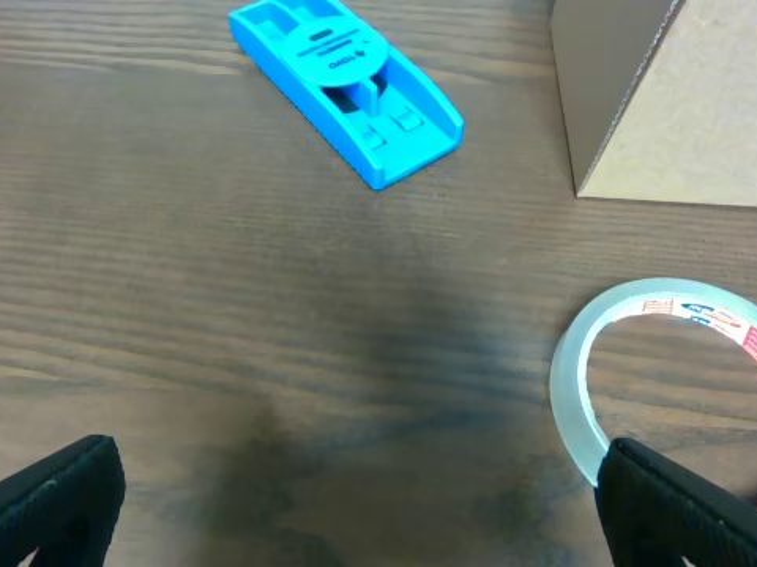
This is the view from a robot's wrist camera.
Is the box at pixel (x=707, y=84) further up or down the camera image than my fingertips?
Up
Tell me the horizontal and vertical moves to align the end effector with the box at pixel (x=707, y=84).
12.0 cm to the right, then 5.8 cm up
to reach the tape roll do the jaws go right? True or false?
True
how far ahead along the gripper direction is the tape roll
Around 10.3 cm
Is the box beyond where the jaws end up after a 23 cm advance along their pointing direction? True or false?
False
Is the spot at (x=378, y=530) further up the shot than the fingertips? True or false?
False
